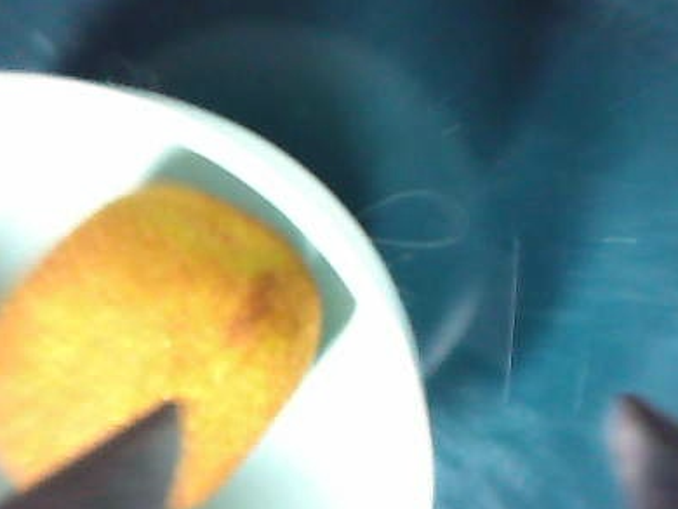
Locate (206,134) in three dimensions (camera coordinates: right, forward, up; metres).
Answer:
(-0.020, 0.121, 0.018)

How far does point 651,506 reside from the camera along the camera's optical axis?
0.106 m

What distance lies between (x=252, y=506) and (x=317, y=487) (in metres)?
0.018

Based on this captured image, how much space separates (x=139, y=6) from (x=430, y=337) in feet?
0.317

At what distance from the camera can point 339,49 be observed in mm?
162

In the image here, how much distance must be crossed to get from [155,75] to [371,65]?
4.8 centimetres

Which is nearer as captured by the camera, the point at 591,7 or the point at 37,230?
the point at 591,7

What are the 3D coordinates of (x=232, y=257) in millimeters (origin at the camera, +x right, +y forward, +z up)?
(-19, 138, -1)

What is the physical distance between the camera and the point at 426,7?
0.155 meters

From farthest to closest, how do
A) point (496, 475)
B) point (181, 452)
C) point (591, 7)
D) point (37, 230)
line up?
point (496, 475) → point (37, 230) → point (591, 7) → point (181, 452)

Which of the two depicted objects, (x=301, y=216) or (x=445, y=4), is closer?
(x=301, y=216)

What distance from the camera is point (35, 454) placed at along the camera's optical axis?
0.506 ft

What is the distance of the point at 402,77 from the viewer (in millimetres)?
162

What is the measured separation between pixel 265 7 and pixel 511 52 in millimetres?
52

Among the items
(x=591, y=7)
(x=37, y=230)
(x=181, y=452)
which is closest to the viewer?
(x=181, y=452)

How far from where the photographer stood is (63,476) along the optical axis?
0.326 ft

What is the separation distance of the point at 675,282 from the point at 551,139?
0.135ft

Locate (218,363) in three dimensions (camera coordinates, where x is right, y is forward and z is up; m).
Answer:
(-0.021, 0.143, -0.020)

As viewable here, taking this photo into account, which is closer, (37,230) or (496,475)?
(37,230)

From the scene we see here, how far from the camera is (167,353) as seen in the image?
141 mm

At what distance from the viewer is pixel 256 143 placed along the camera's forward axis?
0.165 metres

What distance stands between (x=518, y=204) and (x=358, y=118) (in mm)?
39

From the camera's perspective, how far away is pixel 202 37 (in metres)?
0.168
